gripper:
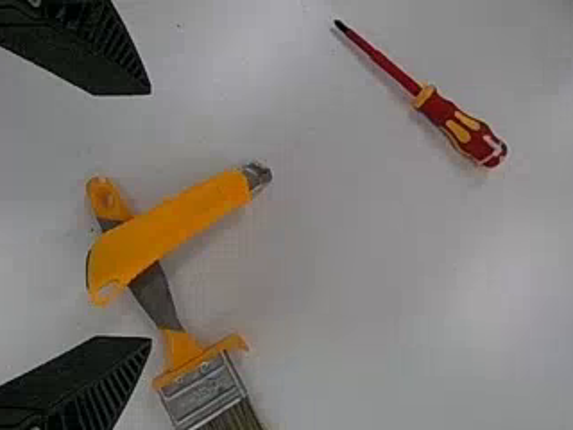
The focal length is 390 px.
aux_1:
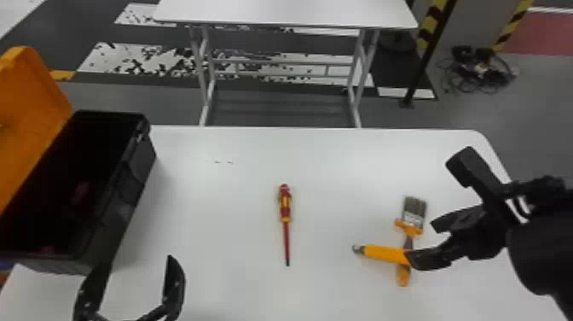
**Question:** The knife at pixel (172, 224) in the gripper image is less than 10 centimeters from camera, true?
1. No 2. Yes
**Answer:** 1

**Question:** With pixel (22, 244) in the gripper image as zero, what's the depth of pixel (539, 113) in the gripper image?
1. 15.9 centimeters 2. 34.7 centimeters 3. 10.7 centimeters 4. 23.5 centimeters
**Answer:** 1

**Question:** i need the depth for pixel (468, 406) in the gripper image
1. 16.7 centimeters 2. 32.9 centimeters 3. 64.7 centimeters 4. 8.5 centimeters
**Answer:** 2

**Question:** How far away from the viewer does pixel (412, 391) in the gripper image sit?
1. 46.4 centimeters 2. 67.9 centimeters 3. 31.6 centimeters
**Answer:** 3

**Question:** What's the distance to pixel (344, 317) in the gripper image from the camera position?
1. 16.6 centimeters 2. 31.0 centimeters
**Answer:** 2

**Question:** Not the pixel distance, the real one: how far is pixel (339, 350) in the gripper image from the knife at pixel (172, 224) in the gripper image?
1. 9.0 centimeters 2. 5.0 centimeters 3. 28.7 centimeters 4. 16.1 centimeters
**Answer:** 4

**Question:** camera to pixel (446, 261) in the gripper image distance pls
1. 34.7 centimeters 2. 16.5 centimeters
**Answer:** 1

